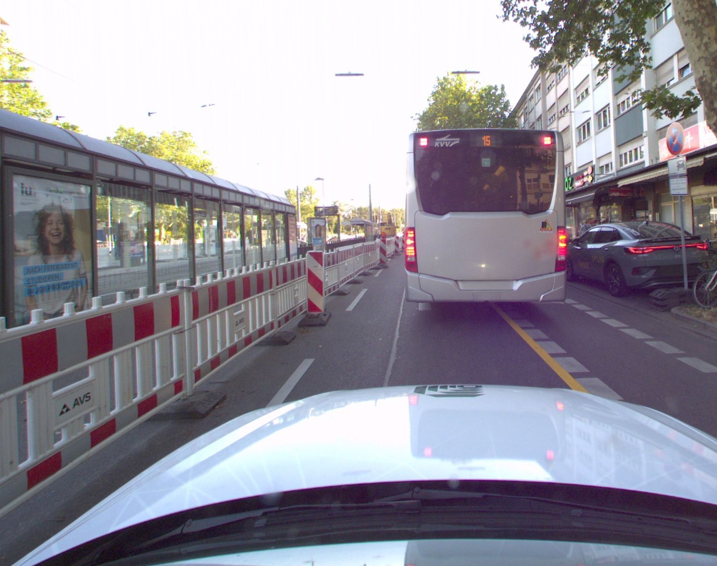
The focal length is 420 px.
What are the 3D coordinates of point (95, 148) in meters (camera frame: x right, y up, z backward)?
(-3.84, 2.05, -7.01)

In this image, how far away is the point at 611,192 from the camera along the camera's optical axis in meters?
17.9

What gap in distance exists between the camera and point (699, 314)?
5664 millimetres

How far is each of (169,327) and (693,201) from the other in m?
18.1

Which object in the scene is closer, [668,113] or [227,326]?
[227,326]

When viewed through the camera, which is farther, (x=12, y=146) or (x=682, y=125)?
(x=682, y=125)

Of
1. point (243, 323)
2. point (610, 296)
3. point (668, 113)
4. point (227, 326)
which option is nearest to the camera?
point (227, 326)

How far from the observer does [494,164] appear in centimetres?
589

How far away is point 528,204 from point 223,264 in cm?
769

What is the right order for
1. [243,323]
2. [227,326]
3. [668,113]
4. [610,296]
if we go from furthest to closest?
[610,296]
[668,113]
[243,323]
[227,326]

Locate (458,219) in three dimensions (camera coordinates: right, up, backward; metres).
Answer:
(1.55, 0.94, -6.16)

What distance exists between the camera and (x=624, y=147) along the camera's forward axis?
18.9 metres

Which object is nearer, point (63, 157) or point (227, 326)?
point (227, 326)

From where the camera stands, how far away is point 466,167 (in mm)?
6017

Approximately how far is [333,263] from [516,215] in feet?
16.4

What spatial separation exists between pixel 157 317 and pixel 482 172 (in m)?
4.48

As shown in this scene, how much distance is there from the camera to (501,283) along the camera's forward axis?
20.0 ft

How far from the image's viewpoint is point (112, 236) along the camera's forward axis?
3218 mm

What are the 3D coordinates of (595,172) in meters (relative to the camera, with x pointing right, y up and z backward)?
(14.83, 6.72, -23.15)

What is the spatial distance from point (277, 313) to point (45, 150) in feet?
11.3

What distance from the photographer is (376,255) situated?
662 inches

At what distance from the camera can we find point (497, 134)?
585 centimetres

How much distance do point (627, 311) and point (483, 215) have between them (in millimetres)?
3421
